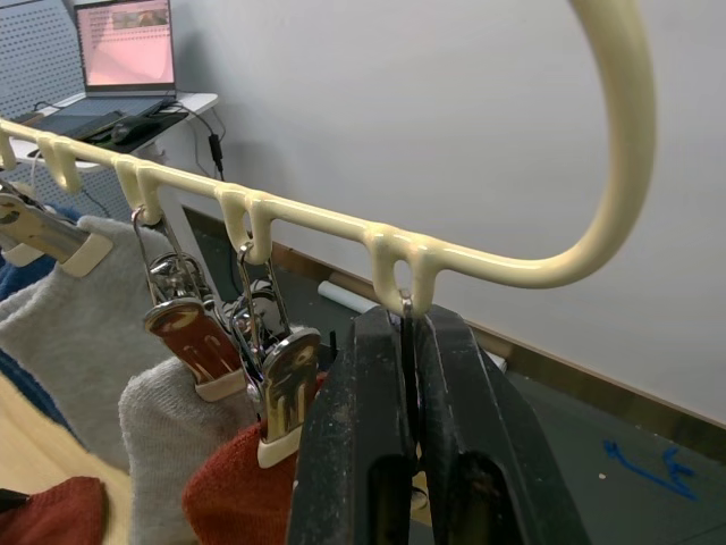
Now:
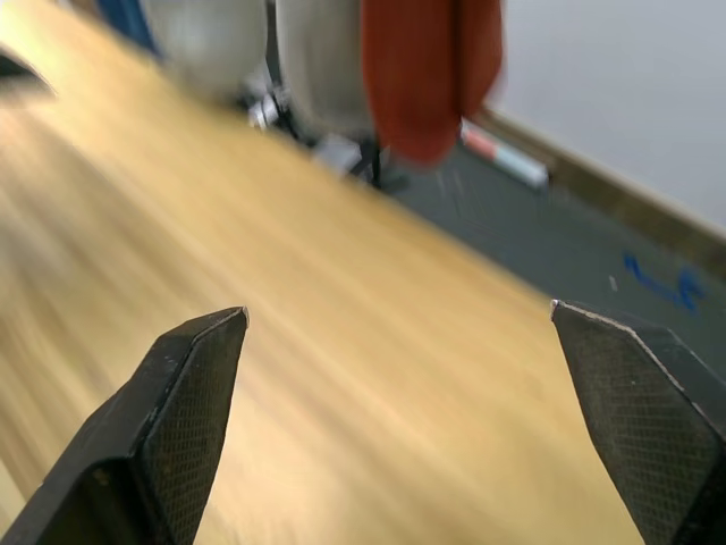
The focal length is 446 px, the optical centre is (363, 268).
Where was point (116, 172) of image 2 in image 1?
out of view
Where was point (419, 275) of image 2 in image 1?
out of view
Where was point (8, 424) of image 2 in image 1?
out of view
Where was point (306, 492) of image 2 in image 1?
out of view
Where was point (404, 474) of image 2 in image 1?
out of view
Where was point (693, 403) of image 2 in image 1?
on the gripper
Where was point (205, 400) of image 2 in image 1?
on the gripper
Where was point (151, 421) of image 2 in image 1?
on the gripper
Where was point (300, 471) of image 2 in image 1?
out of view
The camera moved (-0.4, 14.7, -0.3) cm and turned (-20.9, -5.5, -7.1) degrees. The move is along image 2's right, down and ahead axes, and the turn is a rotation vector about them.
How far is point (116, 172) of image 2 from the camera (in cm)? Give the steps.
Same point in image 1: out of view, so can't triangulate
Depth ≈ 35.8 cm
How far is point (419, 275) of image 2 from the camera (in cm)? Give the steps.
Same point in image 1: out of view, so can't triangulate
Depth ≈ 29.1 cm
